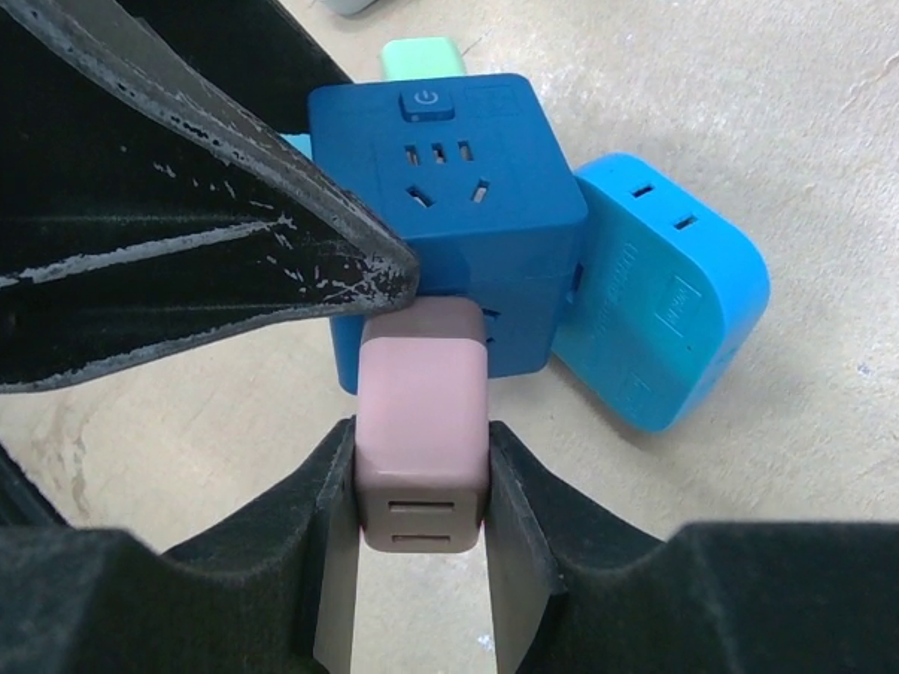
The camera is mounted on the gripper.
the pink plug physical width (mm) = 25
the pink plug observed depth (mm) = 122
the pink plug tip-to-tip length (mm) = 52
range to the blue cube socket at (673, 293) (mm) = 143
